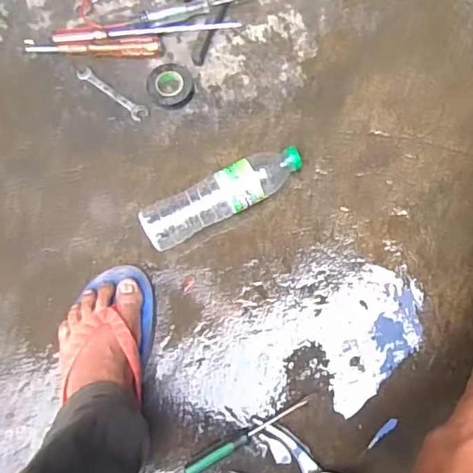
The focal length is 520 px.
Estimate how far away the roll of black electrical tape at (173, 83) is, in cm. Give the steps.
Edges: (146, 86), (194, 86)
Actual span across the line of sight ≈ 6.9 cm
Apparent span = 194 − 146 = 48 px
Depth = focal length × actual span ÷ apparent span = 520 × 6.9 ÷ 48 = 74.8 cm
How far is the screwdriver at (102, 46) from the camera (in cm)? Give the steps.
Edges: (25, 52), (163, 47)
Actual span across the line of sight ≈ 19.9 cm
Apparent span = √((163 − 25)² + (52 − 47)²) = 138 px
Depth = focal length × actual span ÷ apparent span = 520 × 19.9 ÷ 138 = 75.0 cm
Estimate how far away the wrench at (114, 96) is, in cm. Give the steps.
Edges: (78, 71), (145, 117)
Actual span across the line of sight ≈ 11.8 cm
Apparent span = √((145 − 78)² + (117 − 71)²) = 81 px
Depth = focal length × actual span ÷ apparent span = 520 × 11.8 ÷ 81 = 75.8 cm
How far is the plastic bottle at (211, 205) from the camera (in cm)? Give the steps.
Edges: (145, 235), (300, 155)
Actual span across the line of sight ≈ 23.0 cm
Apparent span = √((300 − 145)² + (235 − 155)²) = 174 px
Depth = focal length × actual span ÷ apparent span = 520 × 23.0 ÷ 174 = 68.7 cm
